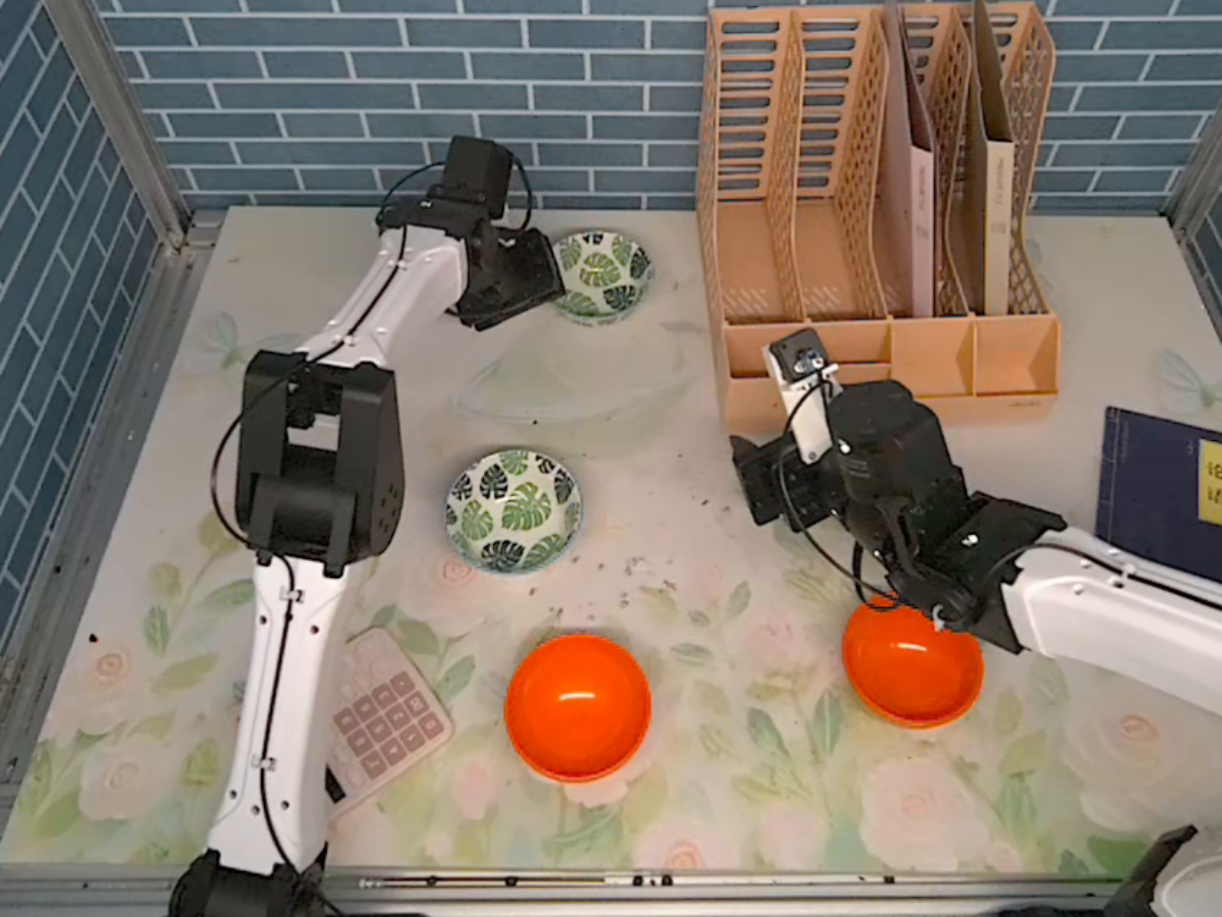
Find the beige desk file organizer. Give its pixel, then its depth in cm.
(852, 162), 117.1 cm
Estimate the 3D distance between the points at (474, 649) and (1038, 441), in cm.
57.4
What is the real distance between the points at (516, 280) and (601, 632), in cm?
32.4
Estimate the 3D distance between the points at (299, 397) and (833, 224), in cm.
72.5
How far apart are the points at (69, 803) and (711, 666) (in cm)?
51.7
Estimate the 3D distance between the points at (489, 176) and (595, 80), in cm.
25.5
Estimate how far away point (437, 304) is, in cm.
78.4
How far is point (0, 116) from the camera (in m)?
0.940
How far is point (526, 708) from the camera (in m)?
0.827
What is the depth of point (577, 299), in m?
1.141
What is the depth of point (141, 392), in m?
1.110
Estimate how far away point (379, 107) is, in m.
1.147
